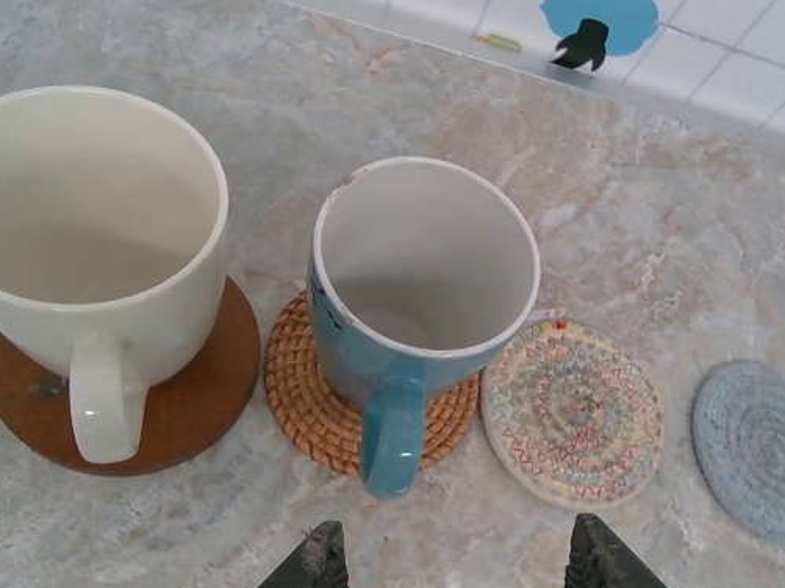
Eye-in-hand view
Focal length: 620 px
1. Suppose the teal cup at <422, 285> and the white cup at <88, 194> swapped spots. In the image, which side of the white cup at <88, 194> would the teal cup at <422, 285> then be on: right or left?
Left.
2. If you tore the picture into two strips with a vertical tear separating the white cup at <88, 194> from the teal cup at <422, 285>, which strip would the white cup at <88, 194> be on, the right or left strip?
Left.
